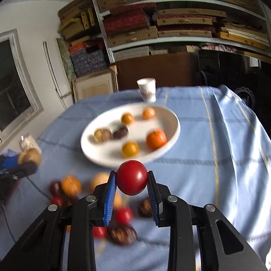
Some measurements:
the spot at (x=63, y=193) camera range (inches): 9
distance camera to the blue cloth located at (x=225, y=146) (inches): 9
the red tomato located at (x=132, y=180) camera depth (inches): 4
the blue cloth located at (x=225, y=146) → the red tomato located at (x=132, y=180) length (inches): 10
